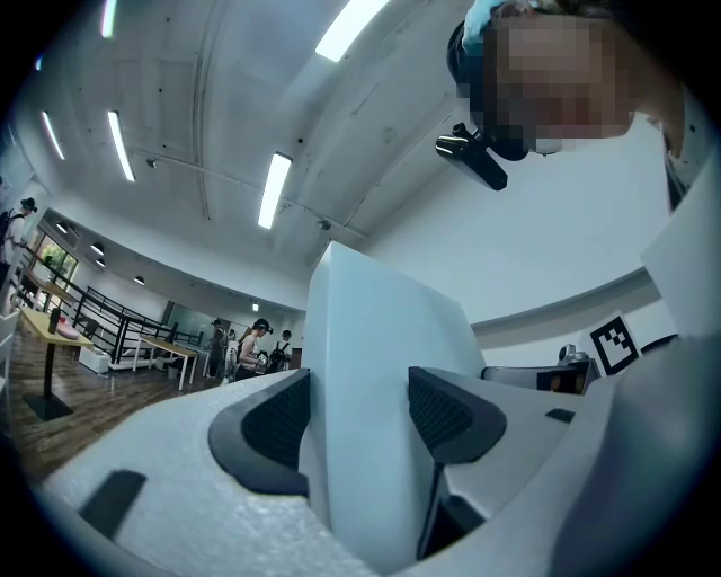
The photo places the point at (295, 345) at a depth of 4.03 metres.
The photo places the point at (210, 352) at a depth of 3.86 metres.
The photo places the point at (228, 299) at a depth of 4.98 metres.
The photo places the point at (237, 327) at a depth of 4.85 metres.
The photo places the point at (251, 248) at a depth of 3.16 metres.
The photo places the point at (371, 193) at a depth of 1.82 metres.
